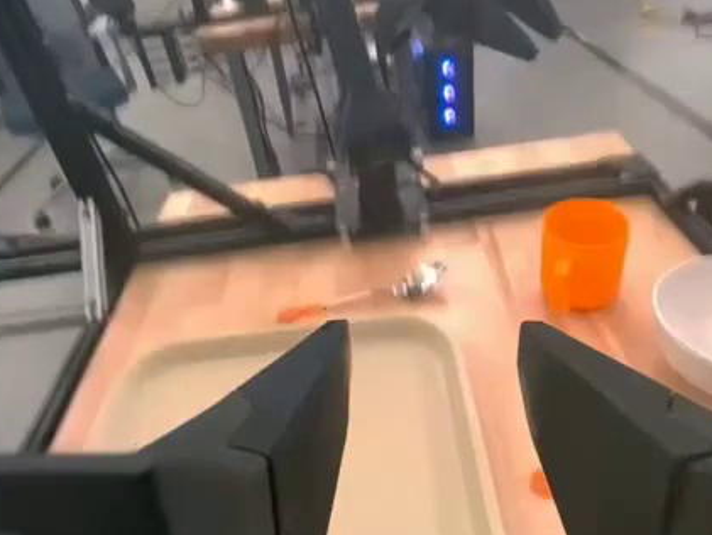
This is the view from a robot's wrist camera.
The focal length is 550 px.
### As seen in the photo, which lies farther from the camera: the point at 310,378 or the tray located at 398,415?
tray located at 398,415

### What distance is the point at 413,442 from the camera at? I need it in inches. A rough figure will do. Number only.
19

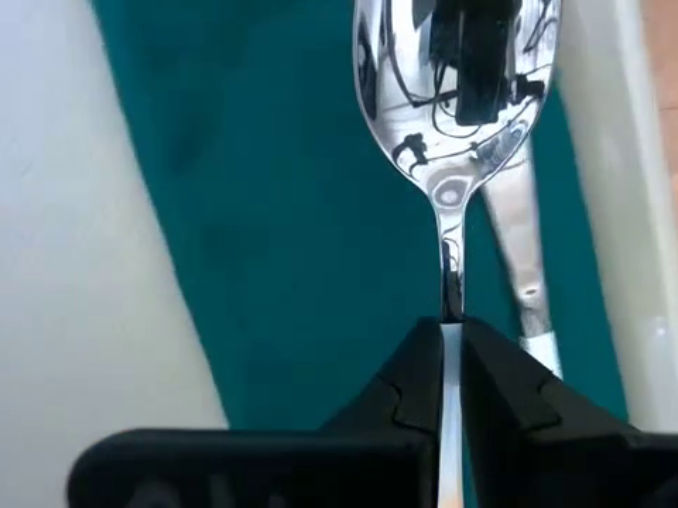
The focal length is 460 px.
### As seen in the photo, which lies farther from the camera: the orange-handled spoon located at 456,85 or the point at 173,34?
point at 173,34

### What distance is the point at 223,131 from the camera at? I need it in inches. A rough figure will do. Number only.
5

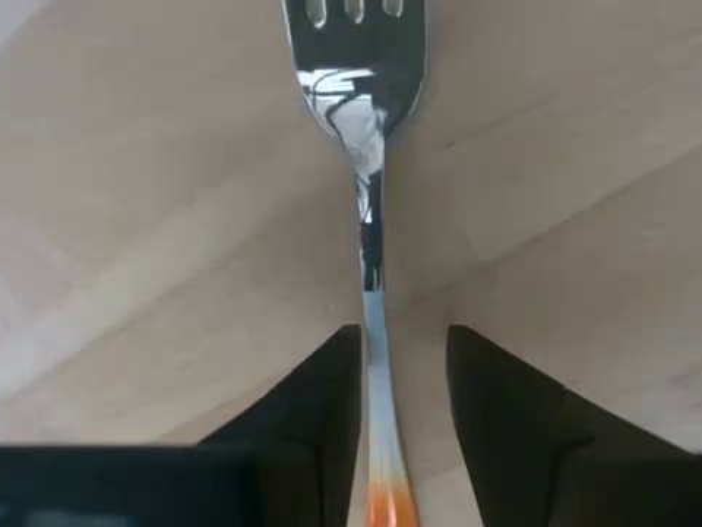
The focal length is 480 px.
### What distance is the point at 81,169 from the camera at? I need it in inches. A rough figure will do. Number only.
4

